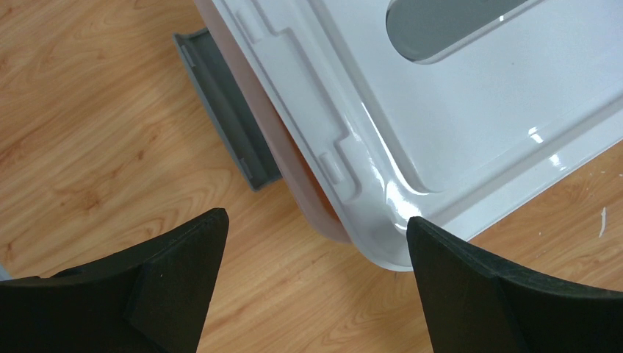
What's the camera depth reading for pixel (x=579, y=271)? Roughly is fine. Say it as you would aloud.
fourteen inches
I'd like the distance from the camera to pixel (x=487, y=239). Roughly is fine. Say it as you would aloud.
thirteen inches
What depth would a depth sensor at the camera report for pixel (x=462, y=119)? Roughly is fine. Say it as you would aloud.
seven inches
